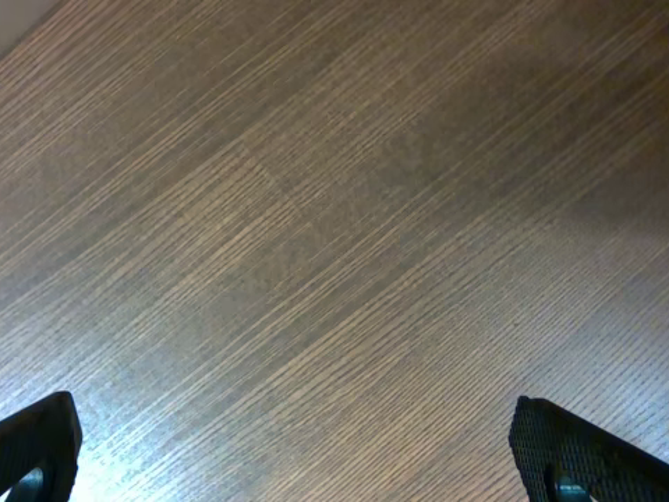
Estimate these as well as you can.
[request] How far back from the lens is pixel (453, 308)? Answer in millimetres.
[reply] 250 millimetres.
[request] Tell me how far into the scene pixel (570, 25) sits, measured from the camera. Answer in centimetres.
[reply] 25.9 centimetres.
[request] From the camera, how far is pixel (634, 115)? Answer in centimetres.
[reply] 25.6 centimetres.
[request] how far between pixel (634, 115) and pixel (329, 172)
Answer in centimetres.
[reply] 17.0 centimetres.
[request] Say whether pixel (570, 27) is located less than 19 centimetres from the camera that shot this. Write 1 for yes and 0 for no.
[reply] 0
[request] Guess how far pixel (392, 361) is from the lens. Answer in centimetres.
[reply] 24.9 centimetres.
